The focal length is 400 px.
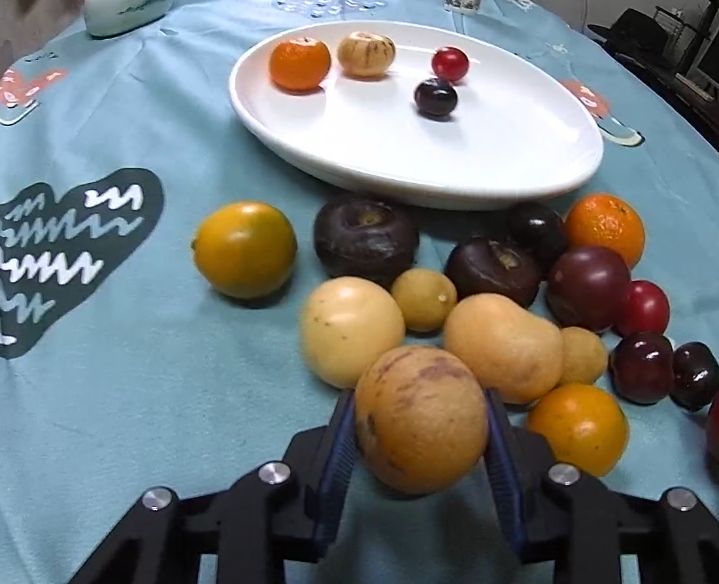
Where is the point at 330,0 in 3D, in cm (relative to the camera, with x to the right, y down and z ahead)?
(-5.8, -42.0, 47.1)

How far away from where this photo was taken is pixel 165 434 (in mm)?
126

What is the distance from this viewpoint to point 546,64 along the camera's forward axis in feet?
1.25

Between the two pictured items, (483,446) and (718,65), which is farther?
(718,65)

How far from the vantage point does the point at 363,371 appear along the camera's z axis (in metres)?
0.12

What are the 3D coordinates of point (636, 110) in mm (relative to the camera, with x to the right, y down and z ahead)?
(301, -208, 337)

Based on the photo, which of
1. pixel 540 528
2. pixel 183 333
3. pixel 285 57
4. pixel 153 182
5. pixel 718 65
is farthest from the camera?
pixel 718 65

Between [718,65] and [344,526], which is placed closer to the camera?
[344,526]

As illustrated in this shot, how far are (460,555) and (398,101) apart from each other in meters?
0.28

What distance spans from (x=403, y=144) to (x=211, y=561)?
9.10 inches

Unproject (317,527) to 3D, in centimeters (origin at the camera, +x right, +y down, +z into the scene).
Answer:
(-1.0, 4.5, 6.8)

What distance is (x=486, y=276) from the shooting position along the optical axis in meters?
0.15

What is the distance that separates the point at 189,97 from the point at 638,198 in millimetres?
352

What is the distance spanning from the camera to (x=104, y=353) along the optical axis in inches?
5.57

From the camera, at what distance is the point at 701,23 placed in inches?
32.74

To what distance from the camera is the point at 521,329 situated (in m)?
0.12

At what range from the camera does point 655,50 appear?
0.86 metres

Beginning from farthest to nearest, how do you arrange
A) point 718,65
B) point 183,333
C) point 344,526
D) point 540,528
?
point 718,65, point 183,333, point 344,526, point 540,528

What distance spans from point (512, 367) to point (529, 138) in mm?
209

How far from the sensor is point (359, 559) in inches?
4.10

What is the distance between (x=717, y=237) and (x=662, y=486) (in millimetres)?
231

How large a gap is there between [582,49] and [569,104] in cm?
30.6

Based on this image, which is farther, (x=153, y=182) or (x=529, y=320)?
(x=153, y=182)
